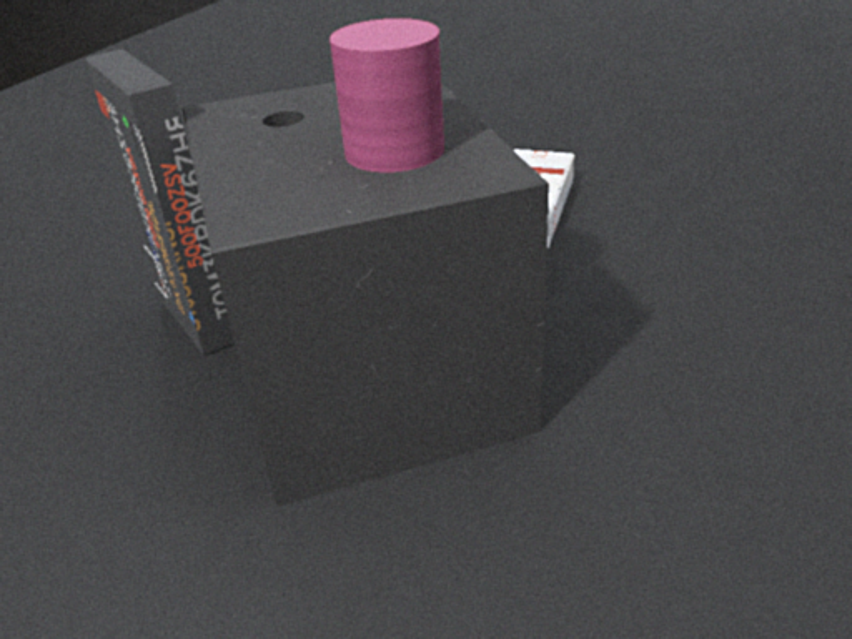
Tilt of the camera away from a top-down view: 54°
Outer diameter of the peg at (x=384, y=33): 2.1 cm
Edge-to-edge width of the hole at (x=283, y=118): 1.0 cm
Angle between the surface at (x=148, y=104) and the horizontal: 90°
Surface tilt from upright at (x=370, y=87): 0°
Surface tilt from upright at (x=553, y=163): 90°
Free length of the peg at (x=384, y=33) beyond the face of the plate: 2.4 cm
